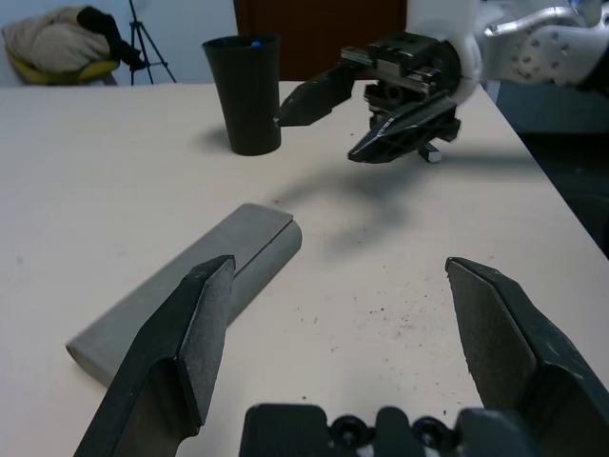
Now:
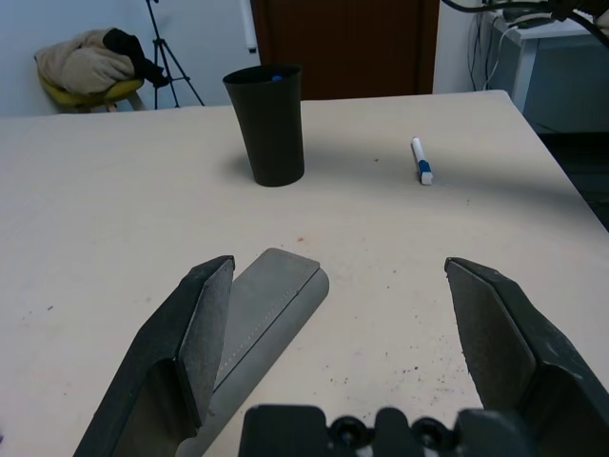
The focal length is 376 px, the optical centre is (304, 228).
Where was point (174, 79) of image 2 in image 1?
[151, 64]
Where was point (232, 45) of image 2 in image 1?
[212, 32]
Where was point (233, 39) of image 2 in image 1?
[213, 26]
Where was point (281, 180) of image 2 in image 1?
[258, 149]
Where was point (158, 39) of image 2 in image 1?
[135, 21]
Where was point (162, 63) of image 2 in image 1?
[139, 46]
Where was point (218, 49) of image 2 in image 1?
[197, 36]
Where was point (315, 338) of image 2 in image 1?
[287, 285]
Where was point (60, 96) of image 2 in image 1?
[30, 74]
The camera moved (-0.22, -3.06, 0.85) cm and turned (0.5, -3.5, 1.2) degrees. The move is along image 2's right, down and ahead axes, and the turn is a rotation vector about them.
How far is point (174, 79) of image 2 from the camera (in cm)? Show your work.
Match in image 1: (151, 64)
Lens distortion: small
Corrected for the turn = (151, 64) rotated by (-0.5, 3.5, -1.2) degrees = (174, 74)
Parallax in y = 74 - 79 = -5 px, too small to triangulate
Estimated depth: about 221.2 cm
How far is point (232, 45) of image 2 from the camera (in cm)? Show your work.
Match in image 1: (212, 32)
Lens distortion: small
Corrected for the turn = (212, 32) rotated by (-0.5, 3.5, -1.2) degrees = (232, 40)
Parallax in y = 40 - 45 = -5 px, too small to triangulate
Estimated depth: about 209.9 cm
